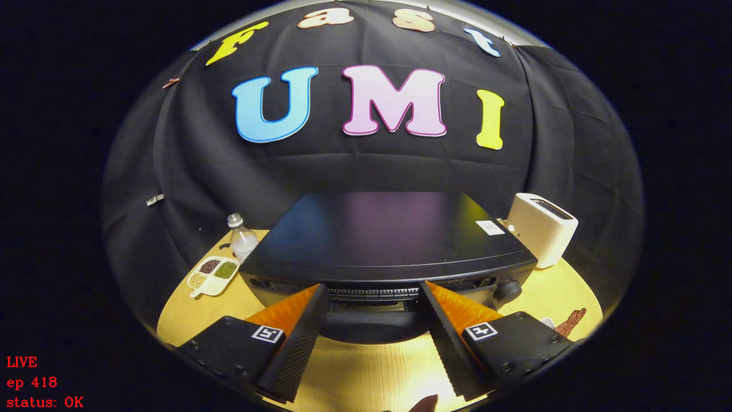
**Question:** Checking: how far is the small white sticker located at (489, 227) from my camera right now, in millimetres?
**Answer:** 201 millimetres

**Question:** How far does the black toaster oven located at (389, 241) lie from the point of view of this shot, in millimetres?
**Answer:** 184 millimetres

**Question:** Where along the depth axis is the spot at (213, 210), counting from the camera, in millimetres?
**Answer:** 573 millimetres

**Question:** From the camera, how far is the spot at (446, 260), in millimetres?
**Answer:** 155 millimetres

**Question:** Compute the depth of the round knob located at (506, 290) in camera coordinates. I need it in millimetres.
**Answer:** 146 millimetres

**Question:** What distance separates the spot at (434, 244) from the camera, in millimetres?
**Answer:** 178 millimetres

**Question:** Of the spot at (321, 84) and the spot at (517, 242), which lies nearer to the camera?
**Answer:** the spot at (517, 242)

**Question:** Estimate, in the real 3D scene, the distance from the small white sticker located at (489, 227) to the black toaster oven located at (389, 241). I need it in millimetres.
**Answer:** 132 millimetres

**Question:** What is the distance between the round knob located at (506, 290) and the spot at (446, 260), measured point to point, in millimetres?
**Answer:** 92 millimetres

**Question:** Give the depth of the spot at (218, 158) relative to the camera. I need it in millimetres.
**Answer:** 501 millimetres

